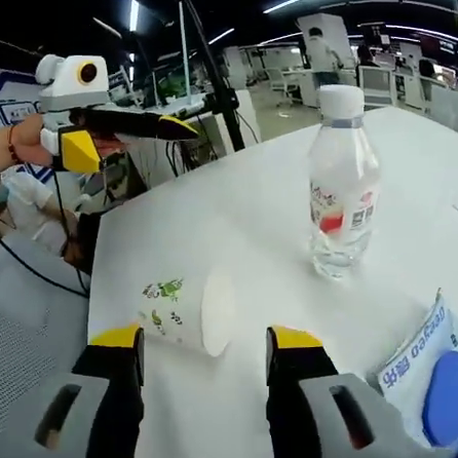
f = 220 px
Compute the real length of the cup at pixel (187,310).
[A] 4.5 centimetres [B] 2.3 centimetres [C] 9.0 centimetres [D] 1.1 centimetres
C
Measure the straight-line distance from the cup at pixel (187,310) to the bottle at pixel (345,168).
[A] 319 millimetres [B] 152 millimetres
B
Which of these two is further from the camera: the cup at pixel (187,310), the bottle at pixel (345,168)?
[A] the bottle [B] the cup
B
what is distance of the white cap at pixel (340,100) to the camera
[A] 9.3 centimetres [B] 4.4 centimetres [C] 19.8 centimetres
A
